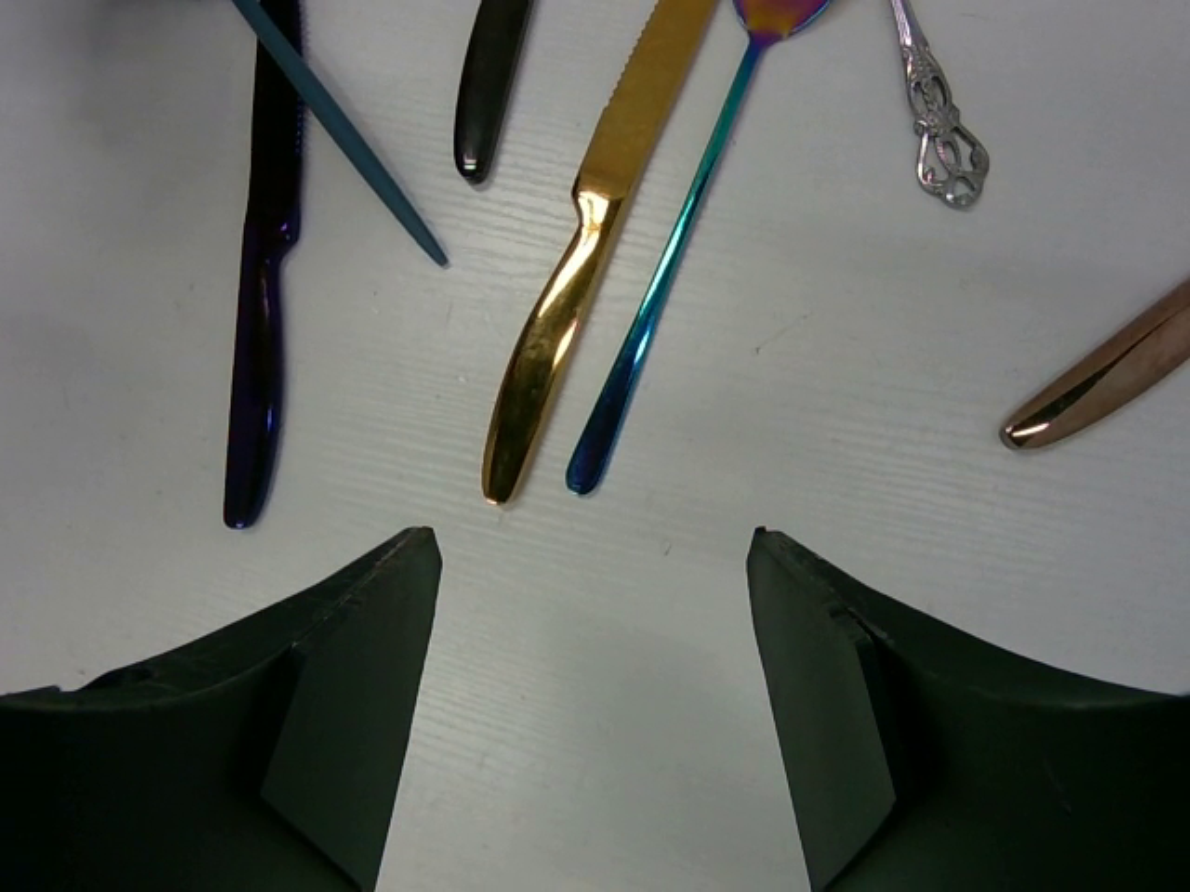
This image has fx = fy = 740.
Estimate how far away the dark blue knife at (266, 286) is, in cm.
25.8
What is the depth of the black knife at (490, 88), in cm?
25.2
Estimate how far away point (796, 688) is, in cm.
11.3
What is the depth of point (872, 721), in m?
0.081
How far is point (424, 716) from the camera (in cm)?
24.1
